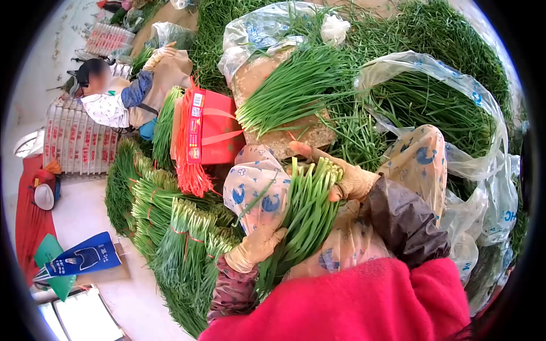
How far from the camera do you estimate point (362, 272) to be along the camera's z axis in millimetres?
206

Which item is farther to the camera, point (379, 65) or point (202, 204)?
point (202, 204)

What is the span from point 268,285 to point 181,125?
0.611 m

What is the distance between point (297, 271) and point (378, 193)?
8.33 inches

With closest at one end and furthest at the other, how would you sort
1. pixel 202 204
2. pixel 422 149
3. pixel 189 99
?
1. pixel 422 149
2. pixel 189 99
3. pixel 202 204

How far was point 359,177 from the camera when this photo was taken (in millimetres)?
260

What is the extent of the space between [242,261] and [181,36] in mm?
1573

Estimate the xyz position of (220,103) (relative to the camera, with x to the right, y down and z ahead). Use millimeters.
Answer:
(-188, -275, 639)

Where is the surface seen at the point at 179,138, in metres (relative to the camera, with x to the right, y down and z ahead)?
(-0.342, -0.131, 0.606)

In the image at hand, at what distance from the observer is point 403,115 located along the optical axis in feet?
1.705

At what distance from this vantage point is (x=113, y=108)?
625 millimetres

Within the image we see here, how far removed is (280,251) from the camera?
1.170 ft

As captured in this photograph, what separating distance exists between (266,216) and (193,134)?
38.0cm

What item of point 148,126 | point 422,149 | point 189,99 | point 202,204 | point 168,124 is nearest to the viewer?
point 422,149

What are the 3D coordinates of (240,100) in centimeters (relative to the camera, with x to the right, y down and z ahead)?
(-11.1, -28.7, 65.2)

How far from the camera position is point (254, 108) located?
0.553 m

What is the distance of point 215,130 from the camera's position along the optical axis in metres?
0.636

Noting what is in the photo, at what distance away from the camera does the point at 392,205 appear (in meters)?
0.240

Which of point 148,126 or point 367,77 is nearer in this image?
point 367,77

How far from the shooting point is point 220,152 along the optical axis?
2.214ft

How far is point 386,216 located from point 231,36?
88.2 cm

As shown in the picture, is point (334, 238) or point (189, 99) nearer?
point (334, 238)

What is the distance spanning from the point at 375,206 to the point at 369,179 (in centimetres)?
5.2
